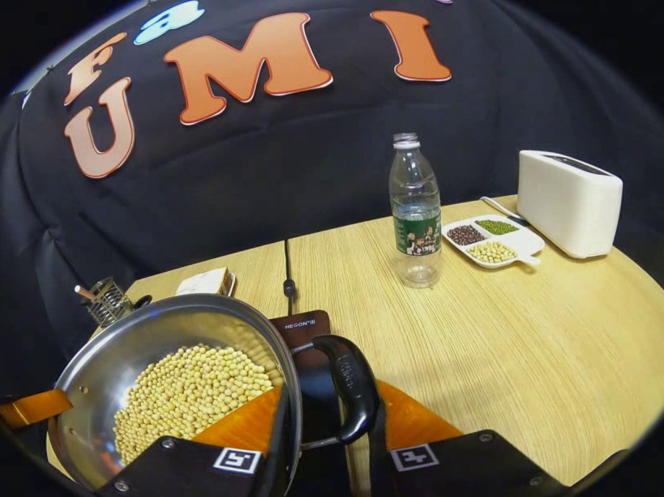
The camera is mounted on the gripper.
(1) Relative to the camera, is the spot at pixel x=179, y=107 farther off than the spot at pixel x=396, y=443? Return a boolean.
Solution: true
(2) The spot at pixel x=206, y=231 is how far from the camera?
Solution: 62.9 centimeters
(3) i need the depth for the spot at pixel x=167, y=385
Solution: 16.7 centimeters
(4) How far does the spot at pixel x=137, y=357 lie from the point of view of this shot?
Solution: 18.0 centimeters
(5) State how much farther from the camera the spot at pixel x=238, y=271 is than the spot at pixel x=162, y=338.
Solution: 31.6 centimeters
